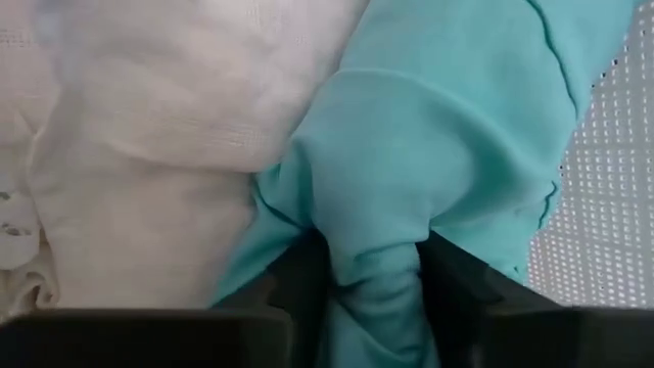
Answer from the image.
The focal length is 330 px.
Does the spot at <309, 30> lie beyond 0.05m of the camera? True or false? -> True
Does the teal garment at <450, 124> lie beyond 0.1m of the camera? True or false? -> False
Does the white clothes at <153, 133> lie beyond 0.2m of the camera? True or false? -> False
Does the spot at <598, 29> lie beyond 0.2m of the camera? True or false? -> False
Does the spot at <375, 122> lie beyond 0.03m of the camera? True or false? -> True
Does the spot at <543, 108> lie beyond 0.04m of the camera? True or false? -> True
